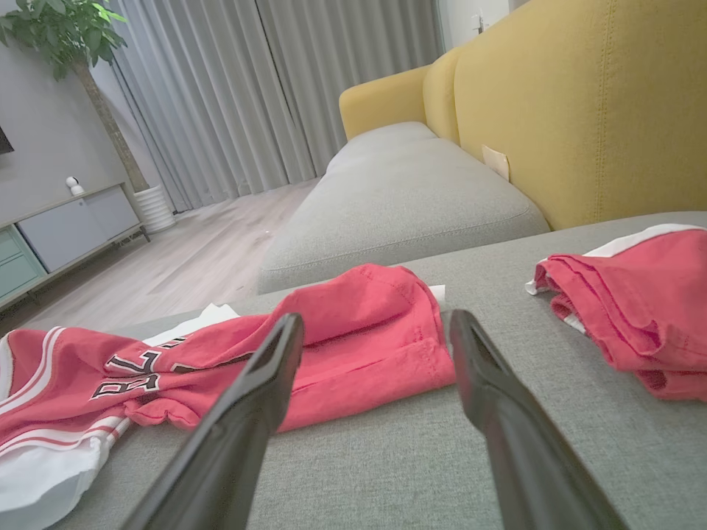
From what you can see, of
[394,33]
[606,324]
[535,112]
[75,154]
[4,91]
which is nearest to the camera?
[606,324]

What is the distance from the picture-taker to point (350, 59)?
3.45m

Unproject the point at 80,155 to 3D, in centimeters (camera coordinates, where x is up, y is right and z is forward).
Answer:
(86.1, -215.4, 298.6)

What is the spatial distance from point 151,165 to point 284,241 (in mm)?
3760

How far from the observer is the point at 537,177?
680mm

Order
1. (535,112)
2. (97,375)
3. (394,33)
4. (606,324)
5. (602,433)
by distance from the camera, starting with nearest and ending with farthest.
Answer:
1. (602,433)
2. (606,324)
3. (97,375)
4. (535,112)
5. (394,33)

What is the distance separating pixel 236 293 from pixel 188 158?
9.604ft

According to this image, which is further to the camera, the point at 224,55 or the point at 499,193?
the point at 224,55

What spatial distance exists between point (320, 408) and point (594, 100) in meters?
0.54

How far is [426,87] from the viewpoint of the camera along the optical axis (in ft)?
7.70

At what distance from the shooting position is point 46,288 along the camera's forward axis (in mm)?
2543

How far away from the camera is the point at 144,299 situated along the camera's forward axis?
1782 mm

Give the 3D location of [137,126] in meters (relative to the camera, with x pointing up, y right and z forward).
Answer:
(1.383, -2.157, 3.802)

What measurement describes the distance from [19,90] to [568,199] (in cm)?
350.0

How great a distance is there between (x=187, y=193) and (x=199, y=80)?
1.12 metres

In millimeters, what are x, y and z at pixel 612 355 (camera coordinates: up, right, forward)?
(-47, 136, 179)

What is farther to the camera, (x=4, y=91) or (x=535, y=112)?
(x=4, y=91)

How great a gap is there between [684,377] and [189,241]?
2.86m

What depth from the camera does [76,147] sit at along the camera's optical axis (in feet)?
9.73

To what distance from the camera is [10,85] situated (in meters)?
2.53

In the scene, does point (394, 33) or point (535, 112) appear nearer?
point (535, 112)

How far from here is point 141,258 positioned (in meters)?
2.60

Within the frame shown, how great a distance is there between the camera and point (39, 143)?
8.714 feet
